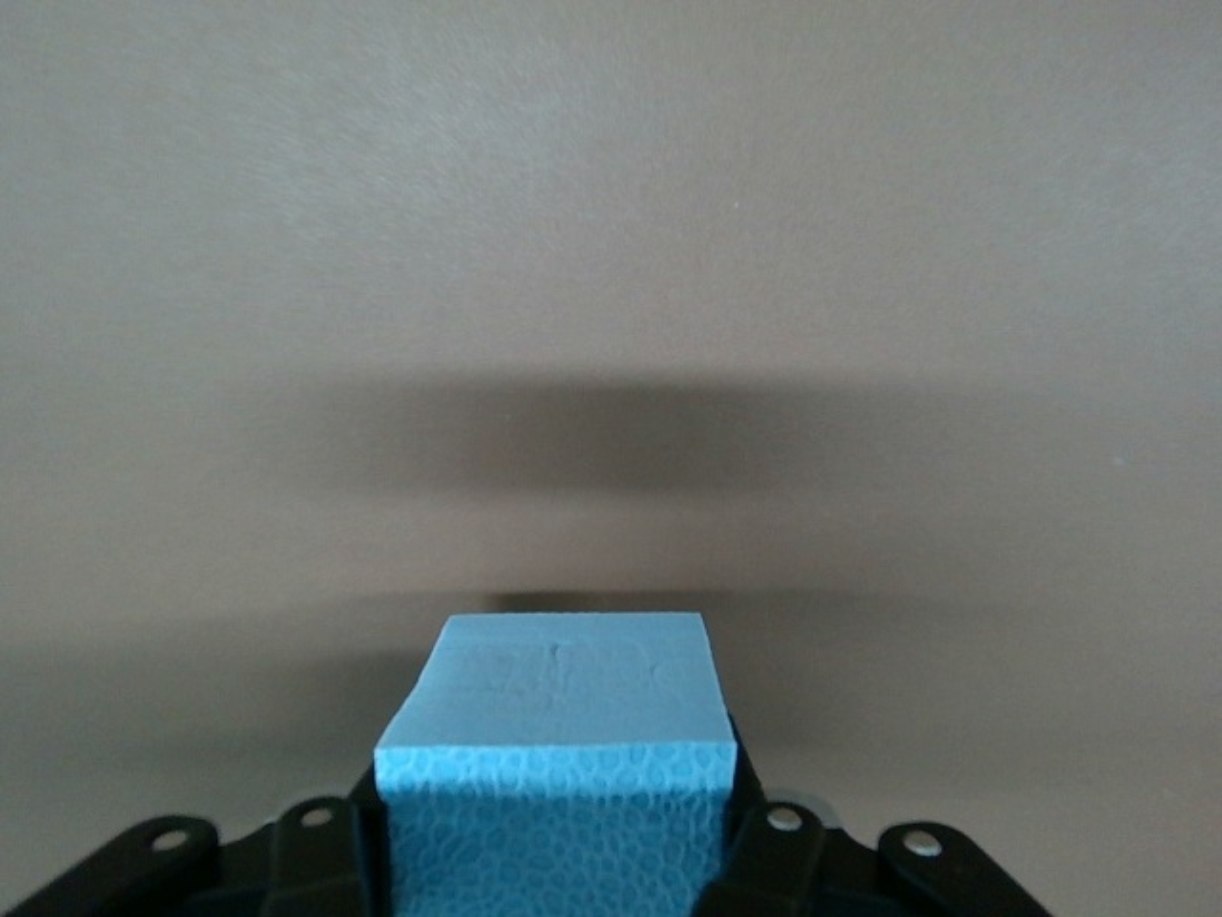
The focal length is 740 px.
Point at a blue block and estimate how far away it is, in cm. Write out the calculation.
Location: (554, 765)
Edges: (375, 765), (734, 765)
Size in the image = 734 - 375 = 359 px
Real size ≈ 6.0 cm
Distance = focal length * real size / size in the image = 740 * 6.0 / 359 = 12.4 cm
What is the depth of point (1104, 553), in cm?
21.9
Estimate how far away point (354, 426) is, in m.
0.19
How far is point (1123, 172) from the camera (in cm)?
19.1
